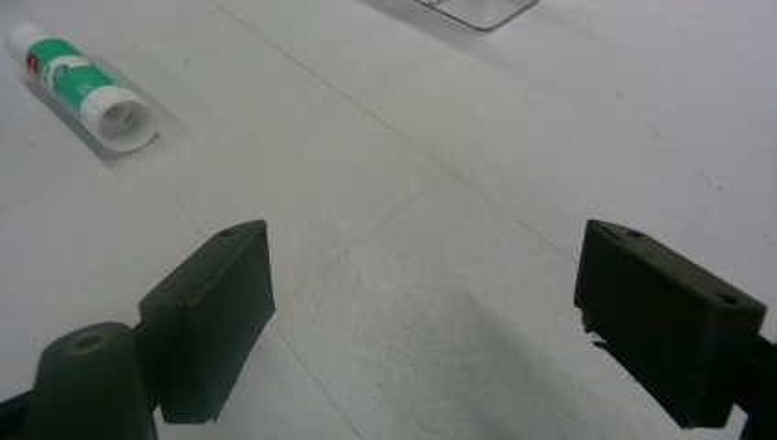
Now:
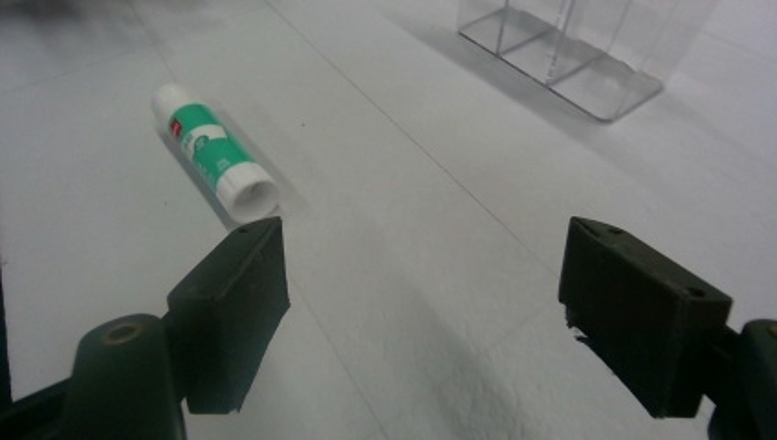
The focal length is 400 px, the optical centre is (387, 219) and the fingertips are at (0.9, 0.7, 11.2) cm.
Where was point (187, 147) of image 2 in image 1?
[46, 80]
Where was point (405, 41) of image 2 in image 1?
out of view
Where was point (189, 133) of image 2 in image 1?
[47, 65]
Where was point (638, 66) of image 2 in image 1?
out of view
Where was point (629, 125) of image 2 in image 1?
[508, 32]
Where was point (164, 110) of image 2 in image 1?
[18, 48]
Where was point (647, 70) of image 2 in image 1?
out of view
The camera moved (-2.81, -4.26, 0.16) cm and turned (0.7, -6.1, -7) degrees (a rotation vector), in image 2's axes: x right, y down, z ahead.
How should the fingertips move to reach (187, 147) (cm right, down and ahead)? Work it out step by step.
Match in image 1: (46, 80)
Lens distortion: small
With the camera's turn undone = (46, 80) rotated by (-0.7, 6.1, 7) degrees = (132, 61)
Disparity in y = 61 - 147 = -86 px
Pixels from centre = 61 - 219 = -158 px
Depth = (focal length * move down - pixels from centre * move ahead) / disparity = (400 * (-4.26) - (-158) * 0.16) / (-86) = (-1704 - (-25.28)) / (-86) = -1678.72 / (-86) = 19.5 cm
Right of the camera = (x - centre x) * depth / focal length = (187 - 387) * 19.5 / 400 = -9.8 cm
Down from the camera = (y - centre y) * depth / focal length = (147 - 219) * 19.5 / 400 = -3.5 cm
Offset = (right, down, depth) - fingertips = (-9.8, -3.5, 19.5) - (0.9, 0.7, 11.2) = (-10.7, -4.2, 8.3) cm
Is that point where the fingertips would close? no
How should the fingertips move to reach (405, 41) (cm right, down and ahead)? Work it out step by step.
Match in image 1: out of view, so can't triangulate
Estimated depth: about 28.0 cm
Right of the camera = (x - centre x) * depth / focal length = (405 - 387) * 28.0 / 400 = 1.3 cm
Down from the camera = (y - centre y) * depth / focal length = (41 - 219) * 28.0 / 400 = -12.5 cm
Offset = (right, down, depth) - fingertips = (1.3, -12.5, 28.0) - (0.9, 0.7, 11.2) = (0.4, -13.2, 16.8) cm
Is that point where the fingertips would close? no
